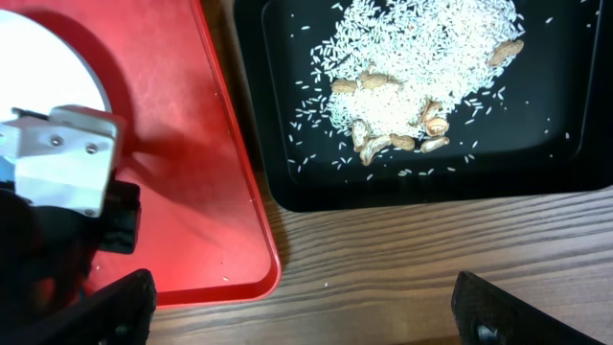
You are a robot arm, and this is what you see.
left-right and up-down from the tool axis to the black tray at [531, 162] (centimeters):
right: 19.2, down: 3.0
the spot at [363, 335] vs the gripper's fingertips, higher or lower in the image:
lower
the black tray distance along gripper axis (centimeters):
17.1
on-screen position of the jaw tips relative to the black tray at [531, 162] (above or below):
below
